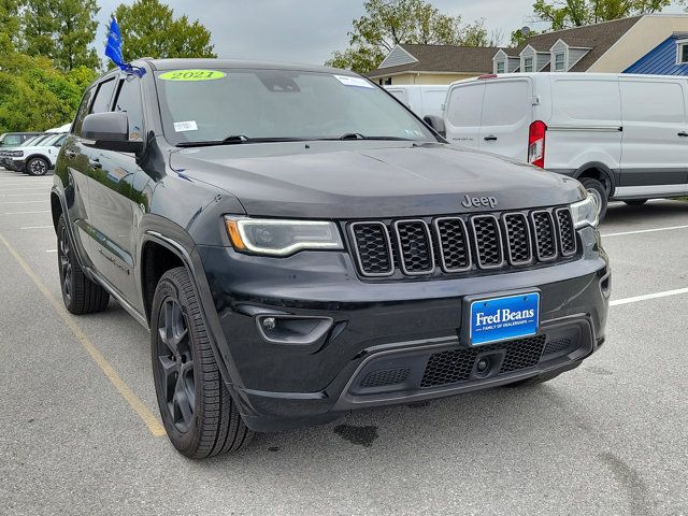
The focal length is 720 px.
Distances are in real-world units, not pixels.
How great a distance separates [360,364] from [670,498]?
1.29 meters

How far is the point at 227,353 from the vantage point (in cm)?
257

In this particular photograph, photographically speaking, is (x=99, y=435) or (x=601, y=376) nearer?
(x=99, y=435)

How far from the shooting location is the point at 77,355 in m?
4.49

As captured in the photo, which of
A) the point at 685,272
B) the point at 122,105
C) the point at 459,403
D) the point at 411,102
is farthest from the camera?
the point at 411,102

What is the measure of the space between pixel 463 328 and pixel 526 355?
0.43 meters

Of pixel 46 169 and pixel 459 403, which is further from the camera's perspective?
pixel 46 169

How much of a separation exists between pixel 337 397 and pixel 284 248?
0.55 meters

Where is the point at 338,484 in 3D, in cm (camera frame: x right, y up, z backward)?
(-2, -88, -282)

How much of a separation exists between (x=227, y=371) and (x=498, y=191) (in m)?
1.23

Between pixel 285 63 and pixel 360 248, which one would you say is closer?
pixel 360 248

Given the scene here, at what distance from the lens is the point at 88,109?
17.3 feet

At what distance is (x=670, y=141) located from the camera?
33.9 feet

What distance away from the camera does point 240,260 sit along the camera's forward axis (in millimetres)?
2521

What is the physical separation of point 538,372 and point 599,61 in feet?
125

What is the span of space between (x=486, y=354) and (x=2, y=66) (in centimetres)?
4467

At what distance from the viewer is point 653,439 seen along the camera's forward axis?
321cm

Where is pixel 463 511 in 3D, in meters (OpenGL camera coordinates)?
(0.43, -0.92, -2.62)

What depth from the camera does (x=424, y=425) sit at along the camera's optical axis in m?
3.36

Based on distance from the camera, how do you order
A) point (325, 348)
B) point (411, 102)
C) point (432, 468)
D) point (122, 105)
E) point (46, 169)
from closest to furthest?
point (325, 348), point (432, 468), point (122, 105), point (411, 102), point (46, 169)

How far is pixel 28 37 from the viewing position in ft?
211

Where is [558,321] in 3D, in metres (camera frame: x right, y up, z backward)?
(0.84, -0.25, -2.84)

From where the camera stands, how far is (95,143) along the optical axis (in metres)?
4.05
